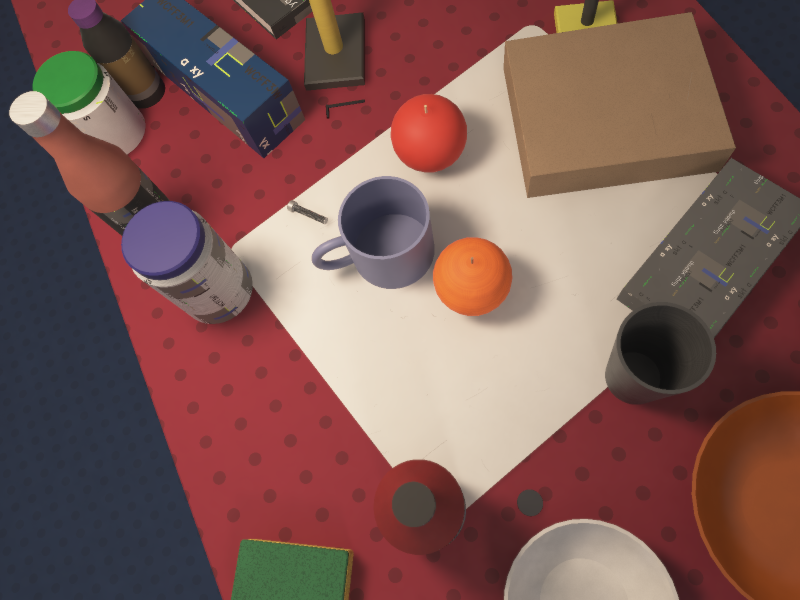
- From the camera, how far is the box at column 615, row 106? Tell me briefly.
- 25.0 inches from the camera.
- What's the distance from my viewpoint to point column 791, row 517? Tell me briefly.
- 21.0 inches.
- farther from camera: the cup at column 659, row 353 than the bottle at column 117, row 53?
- no
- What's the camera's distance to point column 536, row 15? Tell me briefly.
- Maybe 29.3 inches.
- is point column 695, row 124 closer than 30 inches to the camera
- yes
